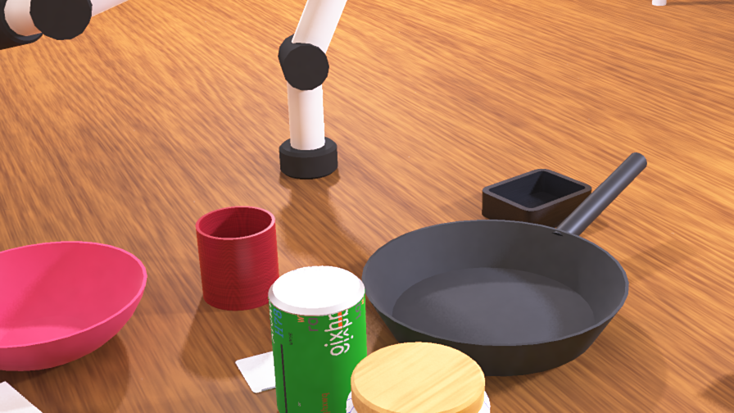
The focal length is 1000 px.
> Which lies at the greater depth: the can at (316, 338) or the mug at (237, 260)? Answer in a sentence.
Of the two, the can at (316, 338) and the mug at (237, 260), the farther is the mug.
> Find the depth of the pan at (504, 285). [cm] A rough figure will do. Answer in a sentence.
From where the picture was taken, the pan at (504, 285) is about 97 cm away.
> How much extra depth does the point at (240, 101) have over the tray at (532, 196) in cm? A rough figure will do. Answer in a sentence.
The additional distance from the camera to the point at (240, 101), beyond the tray at (532, 196), is 37 cm.
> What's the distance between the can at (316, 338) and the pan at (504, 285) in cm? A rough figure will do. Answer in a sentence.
As the crow flies, the can at (316, 338) to the pan at (504, 285) is 29 cm.
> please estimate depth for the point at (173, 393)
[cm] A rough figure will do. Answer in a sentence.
Looking through the camera, the point at (173, 393) is about 83 cm away.
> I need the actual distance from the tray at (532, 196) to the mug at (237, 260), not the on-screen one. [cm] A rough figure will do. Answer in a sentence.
As the crow flies, the tray at (532, 196) to the mug at (237, 260) is 40 cm.
